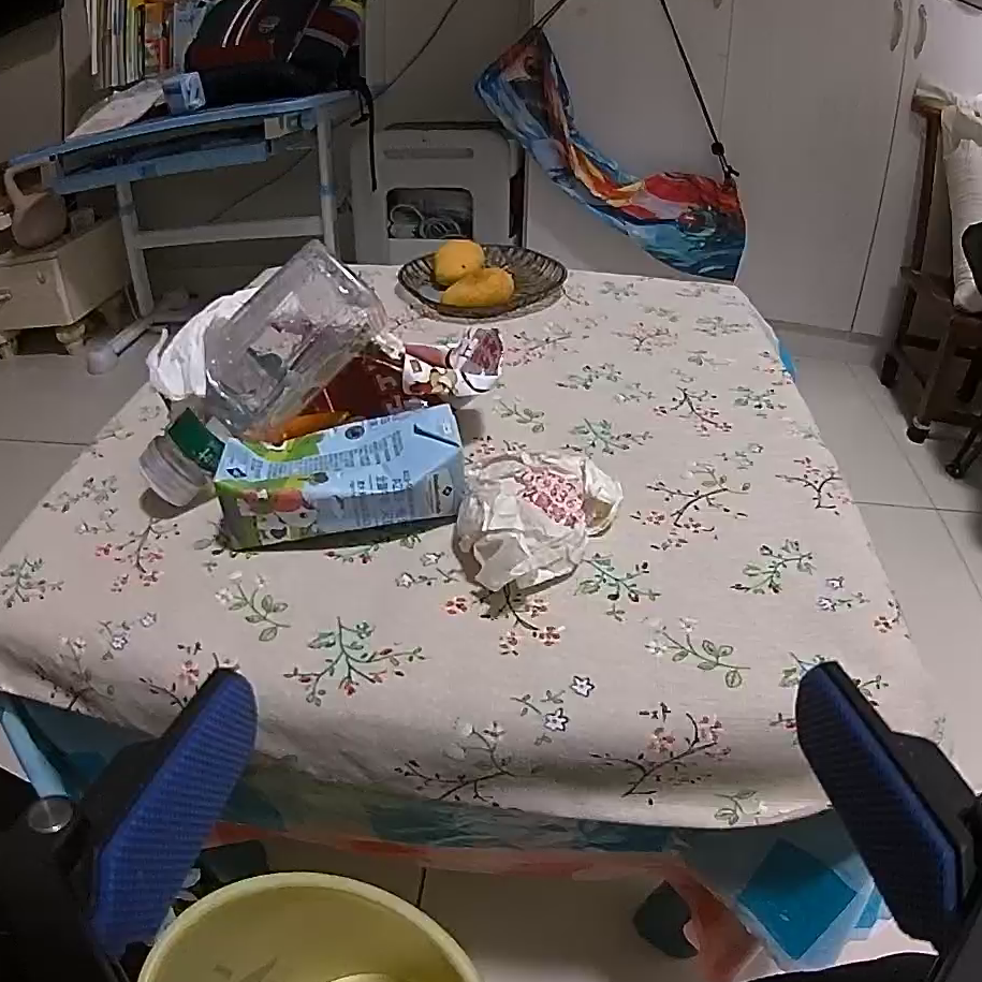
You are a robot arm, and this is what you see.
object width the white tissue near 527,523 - 0.079 metres
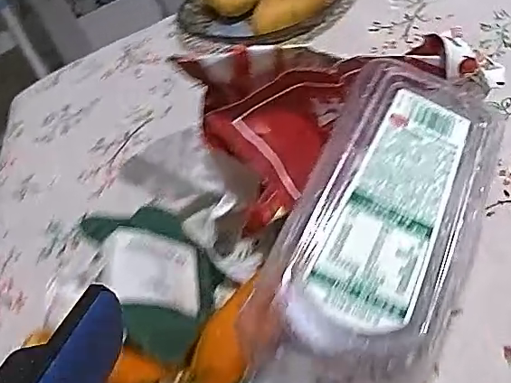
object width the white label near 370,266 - 0.029 metres
